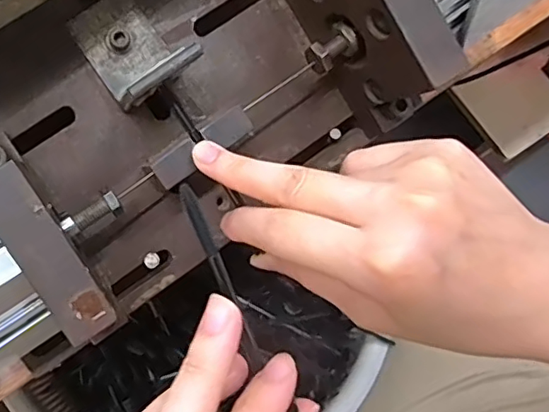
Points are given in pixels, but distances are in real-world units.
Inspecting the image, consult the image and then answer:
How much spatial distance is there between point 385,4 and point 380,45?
2.3cm

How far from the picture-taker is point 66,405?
0.47 metres

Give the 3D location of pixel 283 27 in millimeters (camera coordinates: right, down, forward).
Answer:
(3, -92, 293)

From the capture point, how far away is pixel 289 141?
29.5 centimetres

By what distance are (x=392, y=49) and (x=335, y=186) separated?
0.07 meters

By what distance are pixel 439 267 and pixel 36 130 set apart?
0.599ft

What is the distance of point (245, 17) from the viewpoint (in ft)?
0.94

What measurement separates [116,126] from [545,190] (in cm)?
116.7

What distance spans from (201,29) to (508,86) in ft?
2.63

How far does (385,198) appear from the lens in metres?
0.20

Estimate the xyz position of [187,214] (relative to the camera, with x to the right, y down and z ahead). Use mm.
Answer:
(-44, 4, 279)

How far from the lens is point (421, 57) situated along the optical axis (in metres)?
0.24

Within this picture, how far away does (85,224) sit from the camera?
23.1cm

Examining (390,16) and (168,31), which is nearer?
(390,16)

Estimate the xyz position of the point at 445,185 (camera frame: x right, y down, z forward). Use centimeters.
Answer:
(5.7, -0.7, 20.6)

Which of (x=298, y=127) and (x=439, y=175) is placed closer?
(x=439, y=175)

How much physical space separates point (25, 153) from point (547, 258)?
0.22m

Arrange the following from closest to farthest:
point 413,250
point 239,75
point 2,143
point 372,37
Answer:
1. point 413,250
2. point 2,143
3. point 372,37
4. point 239,75

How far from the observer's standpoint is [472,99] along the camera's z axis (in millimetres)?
957

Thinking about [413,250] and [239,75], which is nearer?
[413,250]

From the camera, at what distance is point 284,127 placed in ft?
0.97

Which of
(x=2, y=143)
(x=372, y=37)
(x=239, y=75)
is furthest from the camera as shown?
(x=239, y=75)

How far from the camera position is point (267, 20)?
290mm
